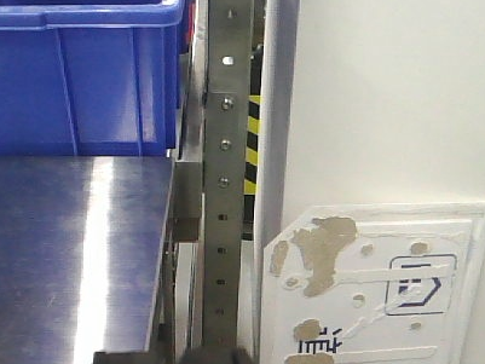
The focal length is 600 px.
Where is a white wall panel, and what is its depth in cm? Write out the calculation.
Pixel: (381, 322)
Endpoints: (262, 313), (458, 358)
Apparent size = √((458 - 262)² + (358 - 313)²) = 201 px
Actual size ≈ 31.3 cm
Distance = focal length × actual size / apparent size = 600 × 31.3 / 201 = 93.4 cm
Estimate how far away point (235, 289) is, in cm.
79.0
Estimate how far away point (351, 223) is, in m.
0.819
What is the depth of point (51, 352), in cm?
33.5
